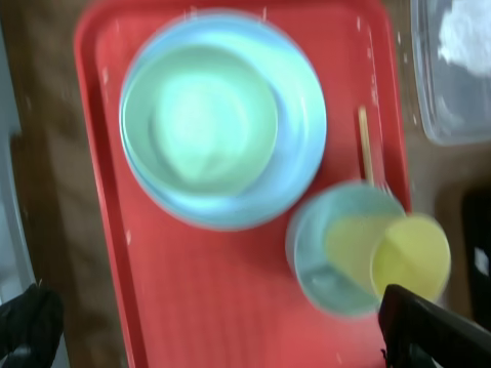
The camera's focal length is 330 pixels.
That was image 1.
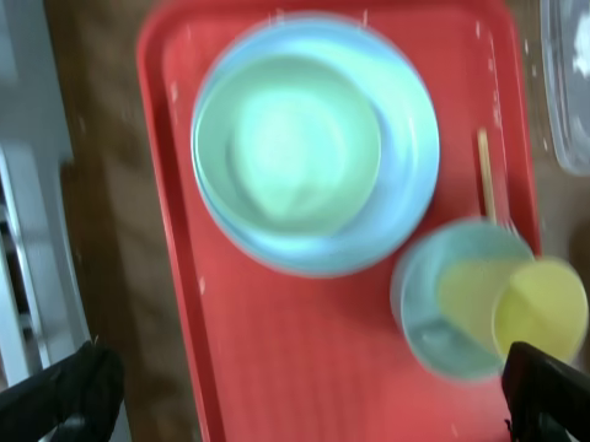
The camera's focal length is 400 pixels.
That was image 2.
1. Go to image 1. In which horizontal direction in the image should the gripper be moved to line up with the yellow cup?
right
